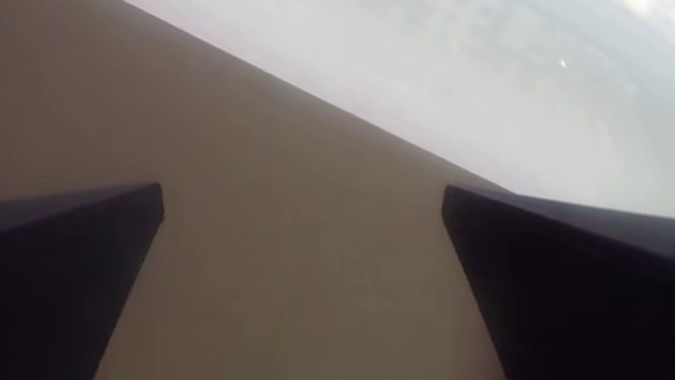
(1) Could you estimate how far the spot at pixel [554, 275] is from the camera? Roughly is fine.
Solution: About 72 mm from the camera.
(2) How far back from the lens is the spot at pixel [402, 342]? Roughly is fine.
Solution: It's about 396 mm away.
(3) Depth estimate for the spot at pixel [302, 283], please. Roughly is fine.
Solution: Roughly 396 mm from the viewpoint.
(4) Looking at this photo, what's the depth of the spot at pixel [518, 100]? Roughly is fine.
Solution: Somewhere near 652 mm.
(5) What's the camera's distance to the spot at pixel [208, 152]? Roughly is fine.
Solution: It's 431 mm away.
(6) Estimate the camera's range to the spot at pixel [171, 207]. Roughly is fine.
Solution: Somewhere near 389 mm.
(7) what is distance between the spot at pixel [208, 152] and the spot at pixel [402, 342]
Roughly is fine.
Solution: Around 253 mm, point to point.
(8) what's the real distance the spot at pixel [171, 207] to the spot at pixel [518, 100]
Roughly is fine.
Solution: About 517 mm.
